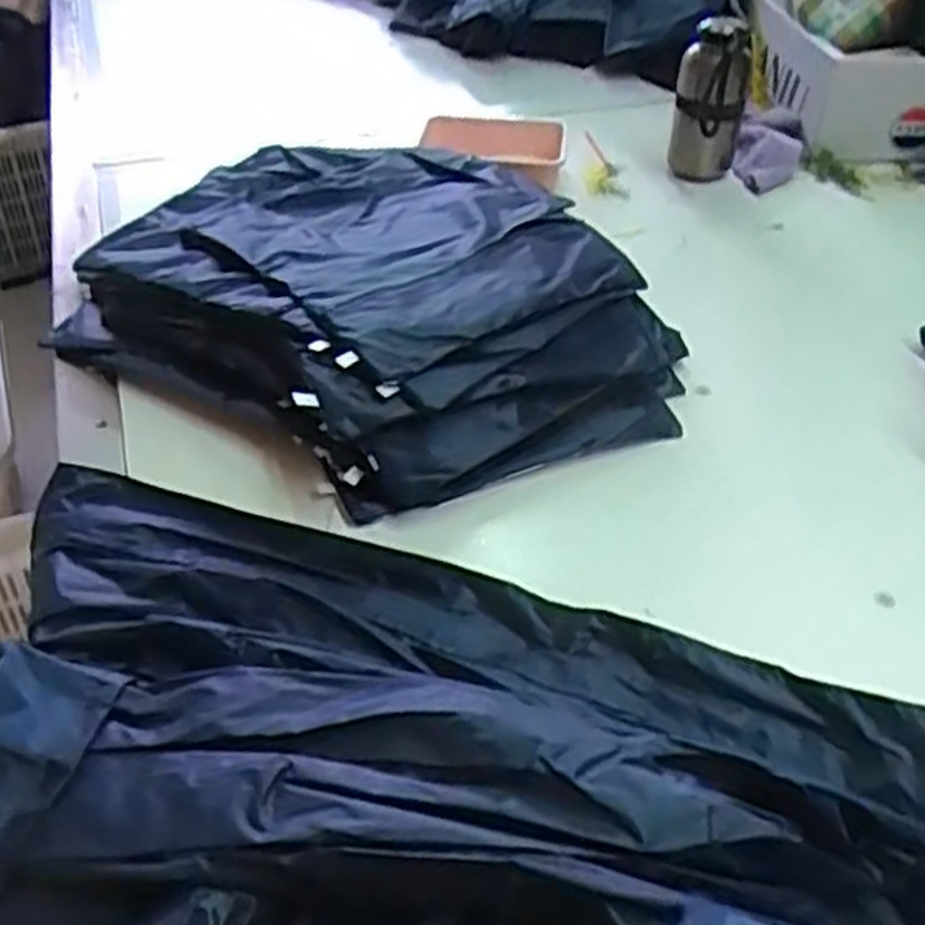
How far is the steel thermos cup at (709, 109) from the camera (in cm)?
109.6
